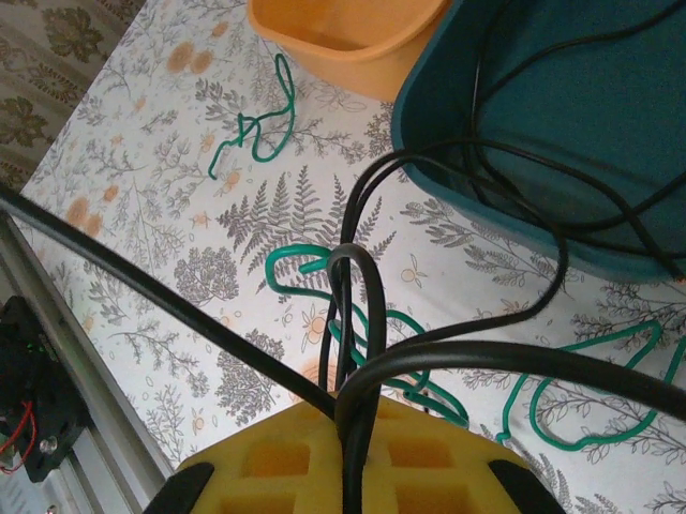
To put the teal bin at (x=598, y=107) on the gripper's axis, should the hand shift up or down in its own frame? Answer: Up.
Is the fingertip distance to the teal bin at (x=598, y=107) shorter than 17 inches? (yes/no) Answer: Yes.
